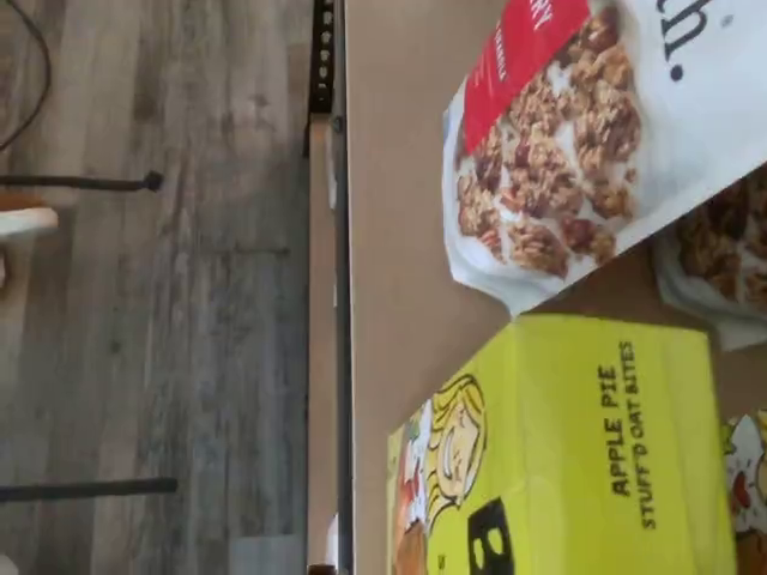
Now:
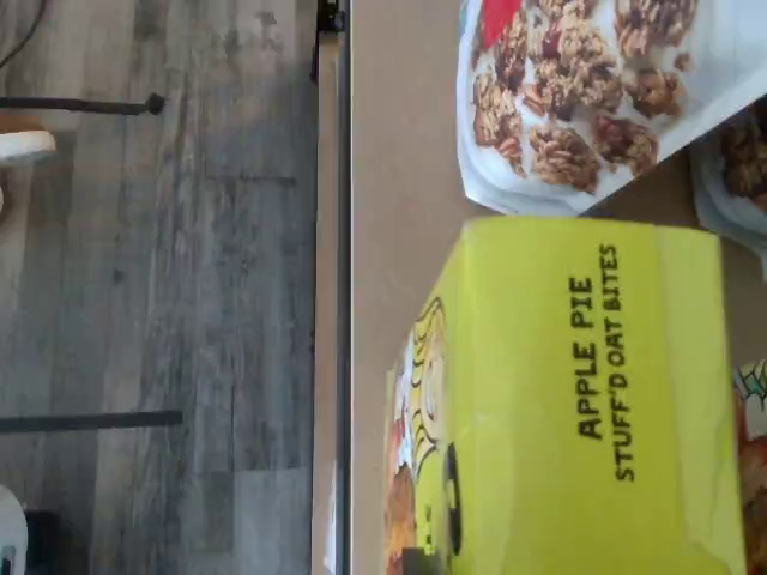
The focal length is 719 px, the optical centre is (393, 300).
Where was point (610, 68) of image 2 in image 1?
[572, 178]
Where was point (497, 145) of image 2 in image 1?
[480, 236]
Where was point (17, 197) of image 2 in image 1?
[18, 271]
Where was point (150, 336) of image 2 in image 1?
[146, 404]
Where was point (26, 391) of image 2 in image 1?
[23, 461]
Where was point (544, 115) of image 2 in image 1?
[519, 213]
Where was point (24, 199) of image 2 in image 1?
[25, 273]
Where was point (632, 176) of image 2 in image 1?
[595, 265]
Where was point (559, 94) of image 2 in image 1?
[530, 196]
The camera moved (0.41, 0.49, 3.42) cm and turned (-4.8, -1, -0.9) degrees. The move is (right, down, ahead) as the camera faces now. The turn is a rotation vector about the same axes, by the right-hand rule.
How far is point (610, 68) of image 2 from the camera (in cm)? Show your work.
Same point in image 1: (572, 178)
Lens distortion: small
Corrected for the turn = (572, 178) rotated by (4.8, 1, 0.9) degrees = (591, 117)
Shift in y = 117 - 68 = 49 px
Pixels from centre = 117 - 300 = -183 px
Depth = (focal length × move down - pixels from centre × move ahead) / shift = (719 × 0.49 - (-183) × 3.42) / 49 = (352.31 - (-625.86)) / 49 = 978.17 / 49 = 20.0 cm
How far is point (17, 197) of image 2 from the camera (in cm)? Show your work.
Same point in image 1: (18, 271)
Lens distortion: small
Corrected for the turn = (18, 271) rotated by (4.8, 1, 0.9) degrees = (32, 205)
Shift in x = 32 - 17 = 15 px
Pixels from centre = 32 - 393 = -361 px
Depth = (focal length × move right - pixels from centre × move ahead) / shift = (719 × 0.41 - (-361) × 3.42) / 15 = (294.79 - (-1234.62)) / 15 = 1529.41 / 15 = 102.0 cm
